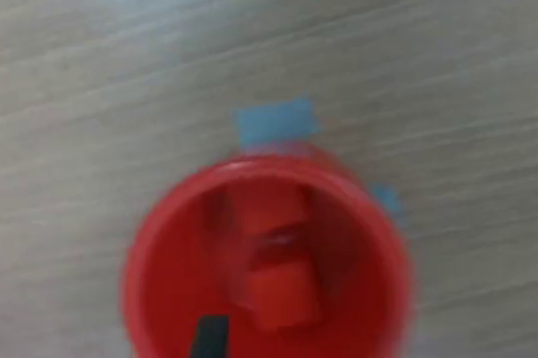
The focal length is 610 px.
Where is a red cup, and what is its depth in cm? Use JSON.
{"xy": [304, 267], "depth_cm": 25.0}
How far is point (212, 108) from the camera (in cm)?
26.7
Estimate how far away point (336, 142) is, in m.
0.266
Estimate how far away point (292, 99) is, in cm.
26.4
